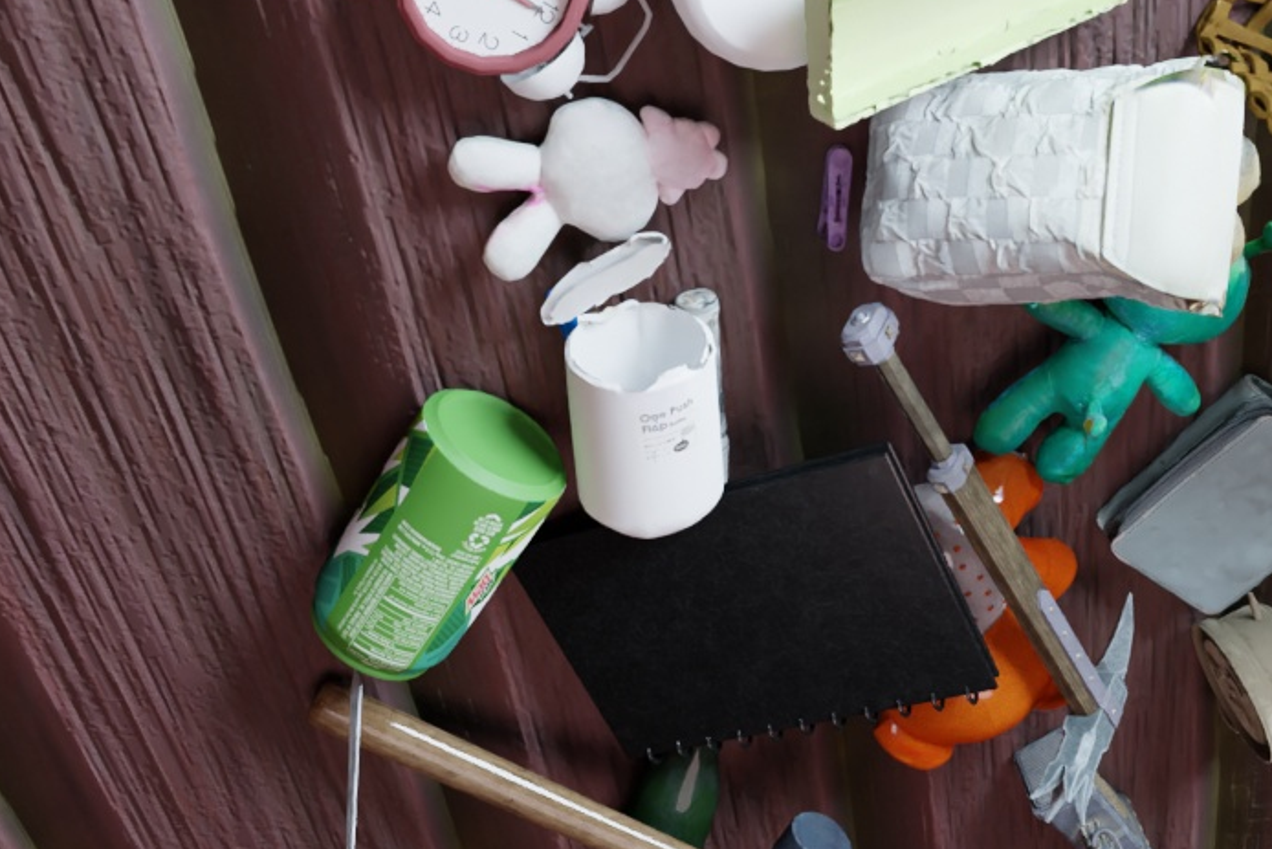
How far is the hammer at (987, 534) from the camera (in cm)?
87.7
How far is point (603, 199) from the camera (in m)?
0.775
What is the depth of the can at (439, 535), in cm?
87.6
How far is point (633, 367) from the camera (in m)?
0.790
